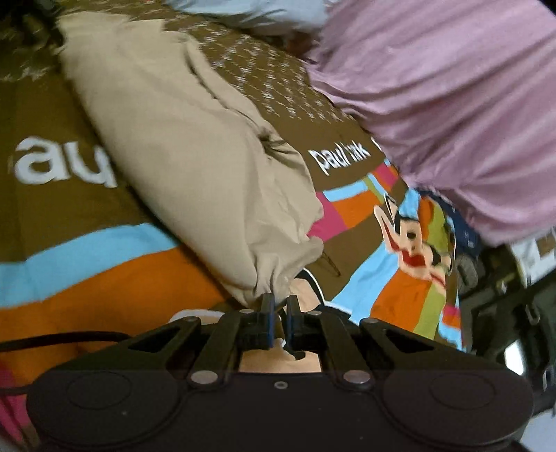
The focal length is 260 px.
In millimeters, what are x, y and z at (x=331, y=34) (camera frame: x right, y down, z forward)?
(266, -1089, 1048)

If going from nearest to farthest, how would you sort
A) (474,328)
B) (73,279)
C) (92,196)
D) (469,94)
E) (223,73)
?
(73,279) < (92,196) < (223,73) < (474,328) < (469,94)

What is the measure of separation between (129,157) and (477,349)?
41.17 inches

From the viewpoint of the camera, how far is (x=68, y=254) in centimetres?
12.6

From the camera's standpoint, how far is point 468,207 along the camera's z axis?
44.85 inches

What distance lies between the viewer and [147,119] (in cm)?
18.8

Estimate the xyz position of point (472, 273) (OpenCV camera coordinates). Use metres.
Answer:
(0.880, 0.155, 0.953)

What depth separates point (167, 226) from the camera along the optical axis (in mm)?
189

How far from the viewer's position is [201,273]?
0.194 m

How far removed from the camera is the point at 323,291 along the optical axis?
1.062ft

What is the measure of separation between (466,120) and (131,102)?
53.39 inches

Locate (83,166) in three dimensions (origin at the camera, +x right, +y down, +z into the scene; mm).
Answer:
(-168, -62, 167)

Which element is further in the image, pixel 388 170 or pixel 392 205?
pixel 388 170

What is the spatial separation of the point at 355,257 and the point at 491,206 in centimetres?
122.1

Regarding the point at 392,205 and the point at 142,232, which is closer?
the point at 142,232

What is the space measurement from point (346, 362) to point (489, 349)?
91.8 cm

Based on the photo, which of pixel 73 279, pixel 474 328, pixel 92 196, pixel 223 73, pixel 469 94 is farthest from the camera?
pixel 469 94

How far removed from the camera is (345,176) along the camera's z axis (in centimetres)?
62.7

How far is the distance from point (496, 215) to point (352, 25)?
4.118ft

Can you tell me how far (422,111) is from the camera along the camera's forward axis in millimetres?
1003

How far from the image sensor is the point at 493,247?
1.050 m

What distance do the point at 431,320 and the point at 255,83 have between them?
680mm
